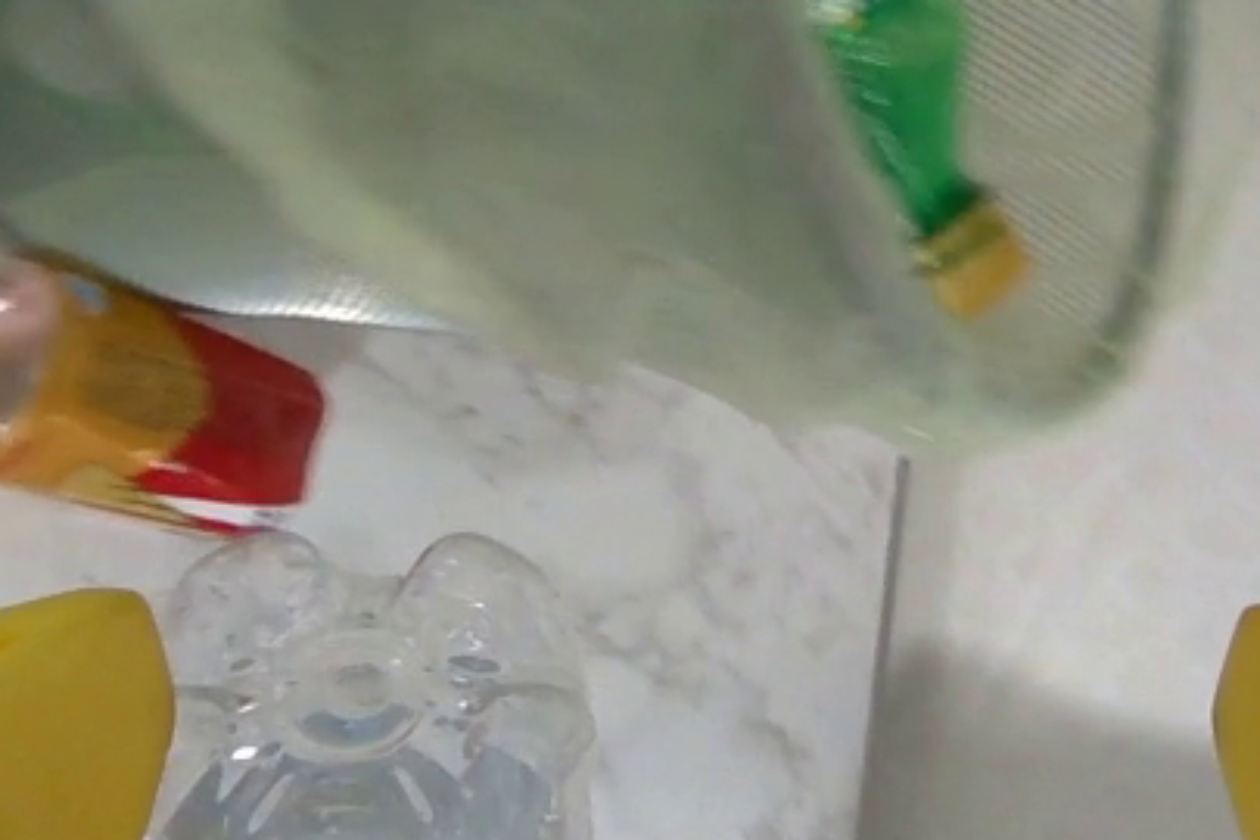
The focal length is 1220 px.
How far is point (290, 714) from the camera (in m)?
0.134
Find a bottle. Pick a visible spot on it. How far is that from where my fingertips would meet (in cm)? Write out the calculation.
Where the fingertips would meet: pixel (692, 660), depth ≈ 9.5 cm
Bottle: pixel (57, 381), depth ≈ 30.0 cm
Ahead = object depth - fingertip depth = 30.0 - 9.5 = 20.5 cm
Right of the fingertips ≈ -15.5 cm
Down from the fingertips ≈ -0.5 cm
Total distance = √(ahead² + right² + down²) = √(20.5² + (-15.5)² + (-0.5)²) = 25.7 cm
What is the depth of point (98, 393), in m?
0.307
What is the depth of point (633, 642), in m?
0.584
